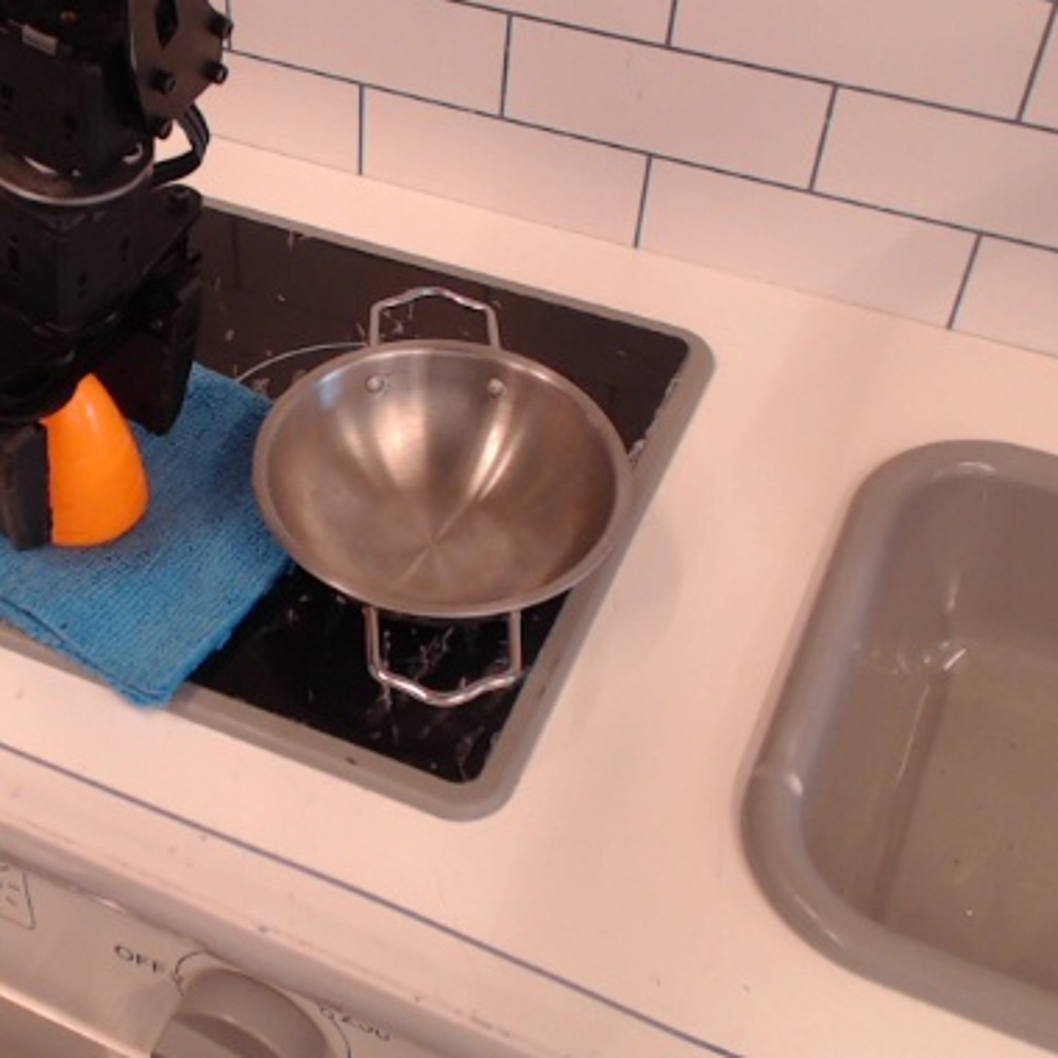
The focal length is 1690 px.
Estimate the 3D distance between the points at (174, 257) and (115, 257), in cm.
4.2
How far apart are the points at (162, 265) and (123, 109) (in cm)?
7.7
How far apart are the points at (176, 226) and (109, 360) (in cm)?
5.1
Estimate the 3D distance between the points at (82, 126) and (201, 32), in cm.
3.4
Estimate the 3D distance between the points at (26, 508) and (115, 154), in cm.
9.6
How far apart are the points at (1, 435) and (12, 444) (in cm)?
0.3
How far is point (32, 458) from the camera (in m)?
0.411
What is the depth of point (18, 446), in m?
0.402
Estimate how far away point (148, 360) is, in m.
0.460
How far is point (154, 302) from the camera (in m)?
0.443
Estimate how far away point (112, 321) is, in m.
0.414
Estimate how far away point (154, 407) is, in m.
0.471
